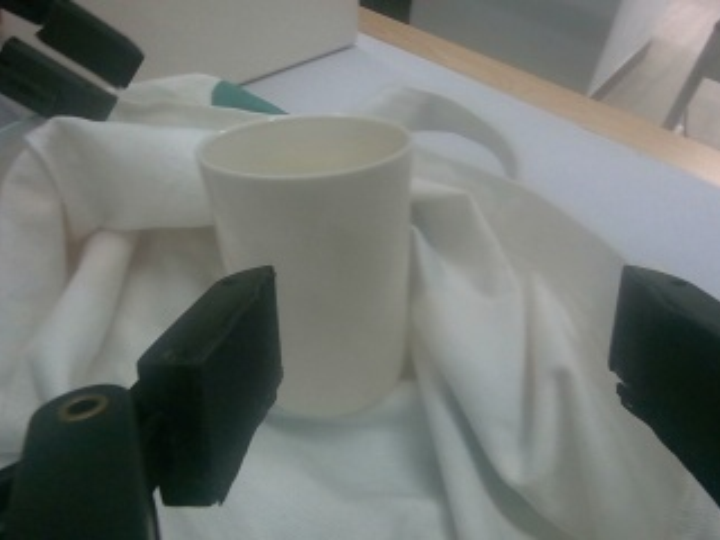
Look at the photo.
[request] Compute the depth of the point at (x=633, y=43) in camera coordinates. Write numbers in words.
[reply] Seventy inches.
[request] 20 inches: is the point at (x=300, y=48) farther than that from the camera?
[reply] No.
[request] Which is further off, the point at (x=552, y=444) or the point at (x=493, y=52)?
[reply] The point at (x=493, y=52).
